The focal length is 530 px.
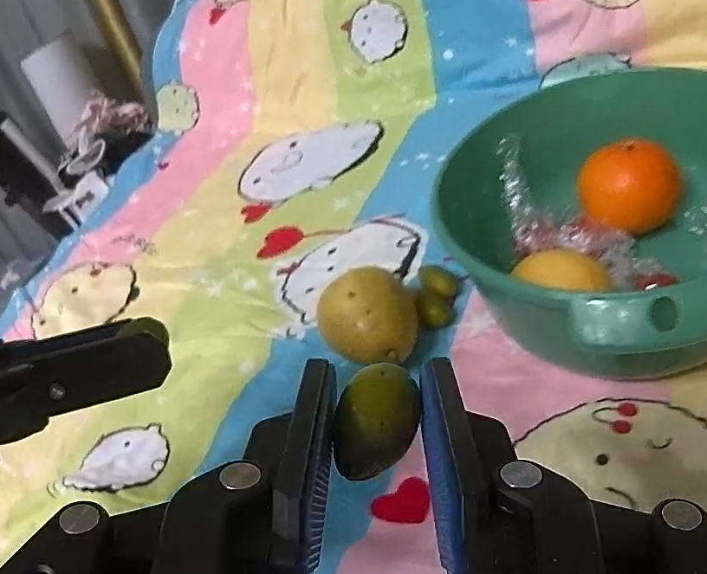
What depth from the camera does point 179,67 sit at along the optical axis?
70.1 cm

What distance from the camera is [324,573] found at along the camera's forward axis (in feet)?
0.701

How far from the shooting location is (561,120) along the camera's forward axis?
0.317m

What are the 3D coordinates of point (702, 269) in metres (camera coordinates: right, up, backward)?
(0.190, 0.005, -0.249)

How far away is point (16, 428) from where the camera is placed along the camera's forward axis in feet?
0.389

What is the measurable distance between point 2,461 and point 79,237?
0.331m

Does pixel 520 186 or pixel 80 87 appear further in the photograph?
pixel 80 87

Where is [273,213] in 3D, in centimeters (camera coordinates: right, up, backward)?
(-7.5, 6.8, -49.4)

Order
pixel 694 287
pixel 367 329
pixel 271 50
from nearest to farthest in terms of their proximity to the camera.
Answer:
pixel 694 287 < pixel 367 329 < pixel 271 50

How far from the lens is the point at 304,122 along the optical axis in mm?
641

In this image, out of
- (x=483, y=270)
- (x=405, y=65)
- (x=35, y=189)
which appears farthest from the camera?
(x=35, y=189)

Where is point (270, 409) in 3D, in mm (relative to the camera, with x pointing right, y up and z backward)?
(-49, -73, -309)

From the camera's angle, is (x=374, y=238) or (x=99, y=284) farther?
(x=99, y=284)

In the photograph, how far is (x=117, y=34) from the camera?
1.134m

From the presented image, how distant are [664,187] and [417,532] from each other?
0.736ft

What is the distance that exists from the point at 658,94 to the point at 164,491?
0.389 meters

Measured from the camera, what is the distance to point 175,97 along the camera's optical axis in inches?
28.44

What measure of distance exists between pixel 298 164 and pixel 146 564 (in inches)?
20.15

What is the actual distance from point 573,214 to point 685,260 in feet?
0.250

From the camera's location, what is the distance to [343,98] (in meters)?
0.617

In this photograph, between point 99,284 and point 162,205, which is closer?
point 99,284

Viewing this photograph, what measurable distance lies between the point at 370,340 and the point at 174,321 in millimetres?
213

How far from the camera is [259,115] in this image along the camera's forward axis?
67.2 cm
